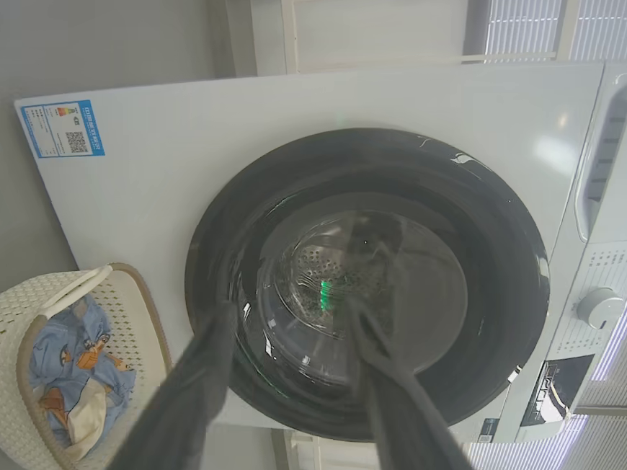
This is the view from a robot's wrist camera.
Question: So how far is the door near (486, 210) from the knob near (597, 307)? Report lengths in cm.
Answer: 22.7 centimeters

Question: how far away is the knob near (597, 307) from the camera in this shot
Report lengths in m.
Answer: 0.457 meters

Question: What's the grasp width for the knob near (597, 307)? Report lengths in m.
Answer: 0.052 meters

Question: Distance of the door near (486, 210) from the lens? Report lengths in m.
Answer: 0.393 meters

